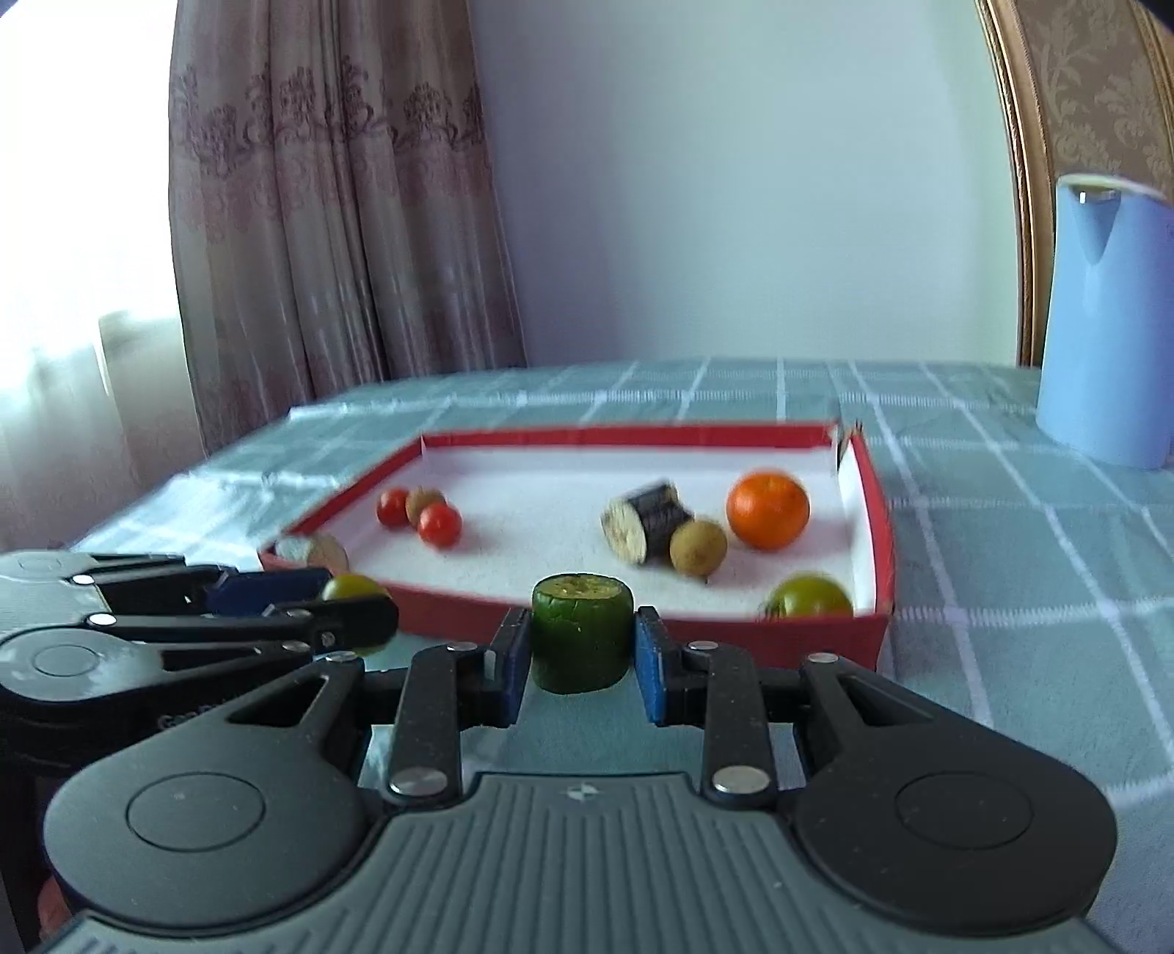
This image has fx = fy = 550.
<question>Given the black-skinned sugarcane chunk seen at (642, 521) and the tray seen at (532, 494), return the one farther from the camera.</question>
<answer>the tray</answer>
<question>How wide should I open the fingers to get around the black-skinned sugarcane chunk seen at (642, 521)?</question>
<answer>46 millimeters</answer>
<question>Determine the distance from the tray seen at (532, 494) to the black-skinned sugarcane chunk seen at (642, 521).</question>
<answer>125 millimeters</answer>
